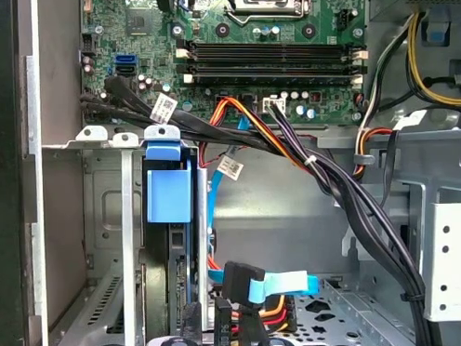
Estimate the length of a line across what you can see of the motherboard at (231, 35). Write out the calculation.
Actual size ≈ 24.4 cm
Opposite edges: (82, 35), (364, 35)
Size in the image = 364 - 82 = 282 px
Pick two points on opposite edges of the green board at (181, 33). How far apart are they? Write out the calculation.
Actual size ≈ 24.5 cm
Opposite edges: (82, 33), (364, 33)
Size in the image = 364 - 82 = 282 px
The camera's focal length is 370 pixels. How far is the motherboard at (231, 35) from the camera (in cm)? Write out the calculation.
Distance = focal length * actual size / size in the image = 370 * 24.4 / 282 = 32.0 cm
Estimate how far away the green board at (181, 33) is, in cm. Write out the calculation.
Distance = focal length * actual size / size in the image = 370 * 24.5 / 282 = 32.1 cm
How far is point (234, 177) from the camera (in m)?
0.279
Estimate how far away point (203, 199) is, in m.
0.194
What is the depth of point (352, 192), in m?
0.251
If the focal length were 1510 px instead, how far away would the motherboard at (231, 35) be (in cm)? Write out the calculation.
Distance = focal length * actual size / size in the image = 1510 * 24.4 / 282 = 130.7 cm
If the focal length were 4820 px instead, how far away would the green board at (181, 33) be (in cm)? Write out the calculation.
Distance = focal length * actual size / size in the image = 4820 * 24.5 / 282 = 418.8 cm
